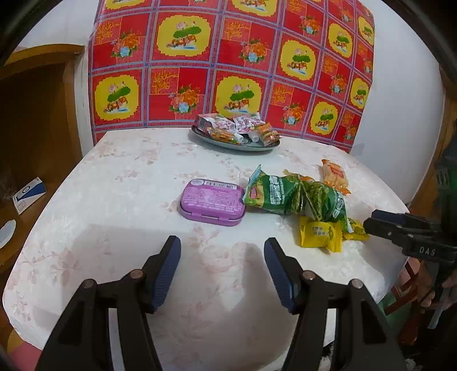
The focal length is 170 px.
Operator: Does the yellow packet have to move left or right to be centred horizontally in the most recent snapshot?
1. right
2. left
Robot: 2
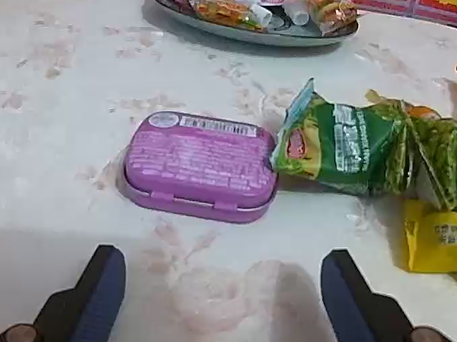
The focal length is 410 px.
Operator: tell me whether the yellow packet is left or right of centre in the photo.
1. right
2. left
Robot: 1
